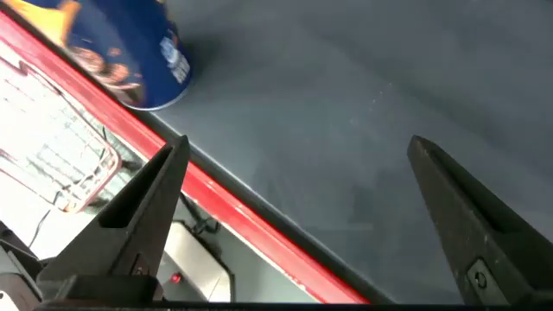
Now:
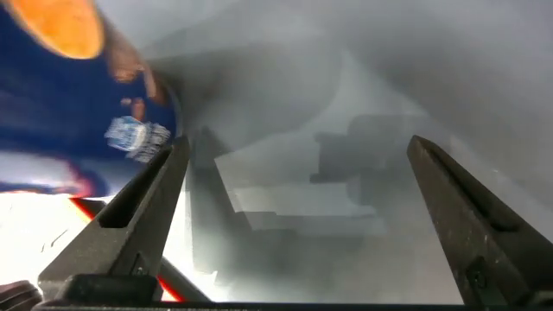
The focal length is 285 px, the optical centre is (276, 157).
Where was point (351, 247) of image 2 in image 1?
[295, 121]
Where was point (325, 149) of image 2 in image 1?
[277, 68]
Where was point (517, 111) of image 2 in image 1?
[401, 40]
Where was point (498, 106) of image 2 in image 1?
[389, 38]
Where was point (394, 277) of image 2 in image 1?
[323, 137]
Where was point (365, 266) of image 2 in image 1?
[305, 131]
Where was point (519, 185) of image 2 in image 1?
[404, 82]
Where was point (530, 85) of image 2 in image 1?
[409, 25]
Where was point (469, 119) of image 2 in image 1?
[370, 47]
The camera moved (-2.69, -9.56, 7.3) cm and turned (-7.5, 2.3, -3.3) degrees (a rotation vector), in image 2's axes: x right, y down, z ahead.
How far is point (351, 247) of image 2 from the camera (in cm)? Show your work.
Match in image 1: (295, 121)
Lens distortion: small
Without the rotation = (295, 121) rotated by (7.5, -2.3, 3.3) degrees = (287, 83)
Shift in y = 83 - 247 = -164 px
Pixels from centre = 83 - 157 = -74 px
Depth = (focal length * move down - pixels from centre * move ahead) / shift = (285 * (-9.56) - (-74) * 7.3) / (-164) = (-2724.6 - (-540.2)) / (-164) = -2184.4 / (-164) = 13.3 cm
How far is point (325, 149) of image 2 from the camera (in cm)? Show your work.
Match in image 1: (277, 68)
Lens distortion: small
Without the rotation = (277, 68) rotated by (7.5, -2.3, 3.3) degrees = (272, 25)
Shift in y = 25 - 149 = -124 px
Pixels from centre = 25 - 157 = -132 px
Depth = (focal length * move down - pixels from centre * move ahead) / shift = (285 * (-9.56) - (-132) * 7.3) / (-124) = (-2724.6 - (-963.6)) / (-124) = -1761 / (-124) = 14.2 cm
